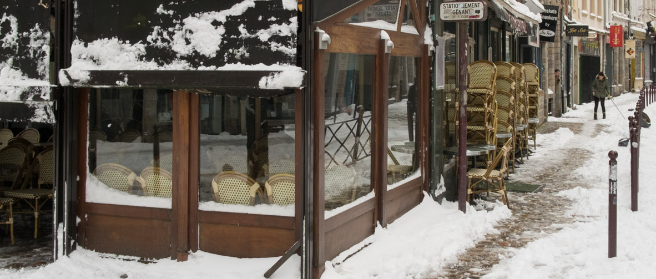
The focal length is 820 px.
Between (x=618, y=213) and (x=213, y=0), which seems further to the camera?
(x=618, y=213)

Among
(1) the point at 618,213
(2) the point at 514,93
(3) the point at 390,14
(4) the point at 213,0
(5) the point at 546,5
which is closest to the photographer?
(4) the point at 213,0

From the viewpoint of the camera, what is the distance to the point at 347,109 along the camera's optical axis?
737 centimetres

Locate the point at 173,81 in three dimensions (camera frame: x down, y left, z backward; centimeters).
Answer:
(-46, 122, -649)

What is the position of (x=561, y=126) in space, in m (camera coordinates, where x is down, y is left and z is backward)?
(-0.39, -6.89, -24.18)

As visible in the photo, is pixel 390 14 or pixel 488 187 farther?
pixel 488 187

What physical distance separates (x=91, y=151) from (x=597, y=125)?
20094 millimetres

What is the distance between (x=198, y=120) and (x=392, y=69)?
225cm

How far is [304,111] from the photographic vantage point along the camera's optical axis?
6285 millimetres

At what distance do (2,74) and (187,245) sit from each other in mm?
2218

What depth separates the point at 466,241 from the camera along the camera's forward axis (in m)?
8.22

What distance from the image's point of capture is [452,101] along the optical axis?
10.9 meters

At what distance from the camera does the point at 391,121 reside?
8.28 meters

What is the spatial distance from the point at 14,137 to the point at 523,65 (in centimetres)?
946

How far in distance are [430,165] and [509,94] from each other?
4.09 meters

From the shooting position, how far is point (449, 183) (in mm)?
10460

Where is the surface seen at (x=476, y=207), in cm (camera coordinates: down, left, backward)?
(85, -186, -1032)

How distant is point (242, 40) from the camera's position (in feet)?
20.6

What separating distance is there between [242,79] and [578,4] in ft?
106

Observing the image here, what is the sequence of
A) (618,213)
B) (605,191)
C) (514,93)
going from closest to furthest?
(618,213) < (605,191) < (514,93)

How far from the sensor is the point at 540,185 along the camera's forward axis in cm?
1240

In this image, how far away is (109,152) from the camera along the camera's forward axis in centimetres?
732
